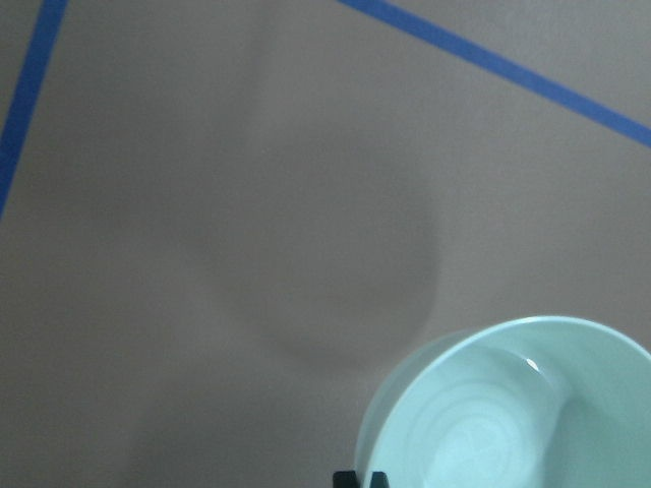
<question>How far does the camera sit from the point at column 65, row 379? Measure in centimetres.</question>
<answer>22.4 centimetres.</answer>
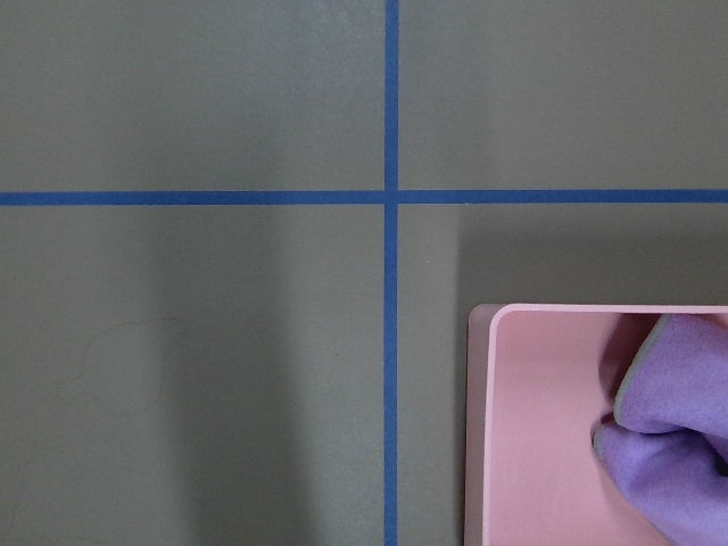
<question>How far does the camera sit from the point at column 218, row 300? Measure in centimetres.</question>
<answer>39.3 centimetres.</answer>
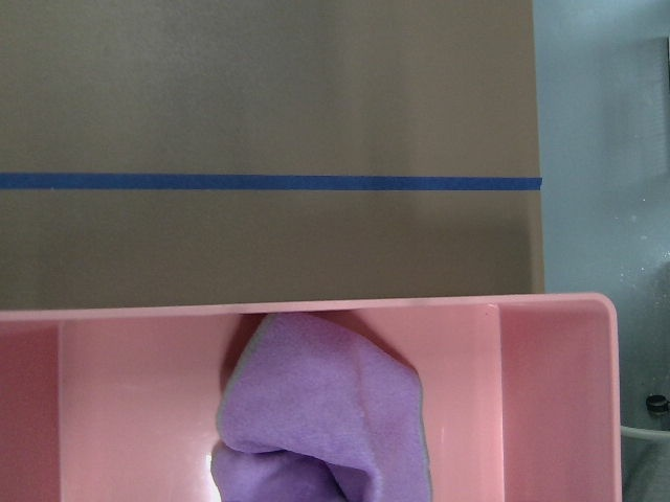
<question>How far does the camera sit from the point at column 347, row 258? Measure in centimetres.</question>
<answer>33.8 centimetres.</answer>
